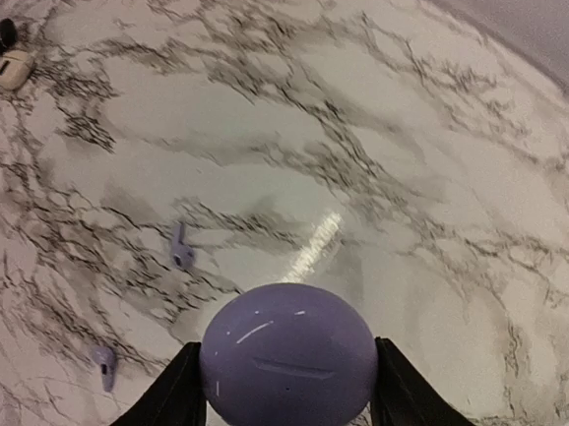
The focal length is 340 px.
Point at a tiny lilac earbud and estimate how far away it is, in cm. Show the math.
Pixel: (181, 251)
Endpoints: (183, 223), (183, 269)
Span in the image = 269 - 223 = 46 px
True span ≈ 3.1 cm
Distance from the camera = focal length × true span / span in the image = 340 × 3.1 / 46 = 22.9 cm
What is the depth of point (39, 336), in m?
0.194
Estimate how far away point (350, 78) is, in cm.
26.9
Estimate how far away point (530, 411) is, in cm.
17.1
